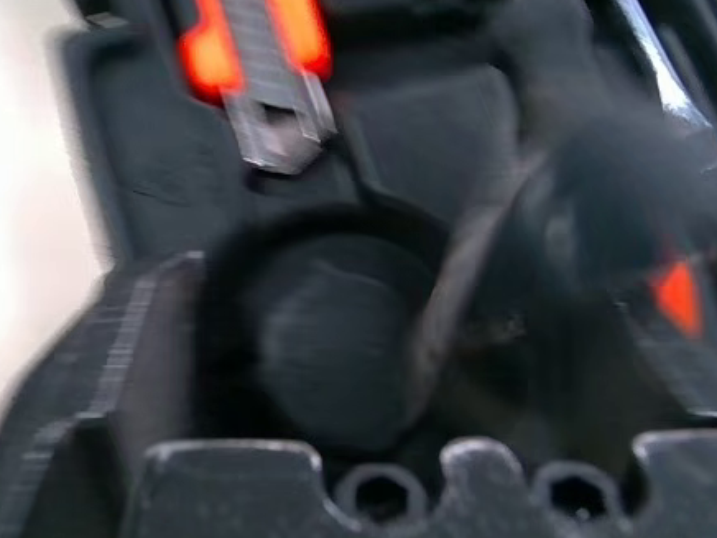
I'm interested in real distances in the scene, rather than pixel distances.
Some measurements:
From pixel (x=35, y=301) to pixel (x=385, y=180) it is 75 millimeters.
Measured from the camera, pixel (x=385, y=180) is 126 millimeters away.
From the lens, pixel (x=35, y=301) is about 130 millimeters away.
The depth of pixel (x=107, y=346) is 70 millimeters.
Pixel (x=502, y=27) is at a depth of 140 millimeters.
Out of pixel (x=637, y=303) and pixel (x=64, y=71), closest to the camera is pixel (x=637, y=303).
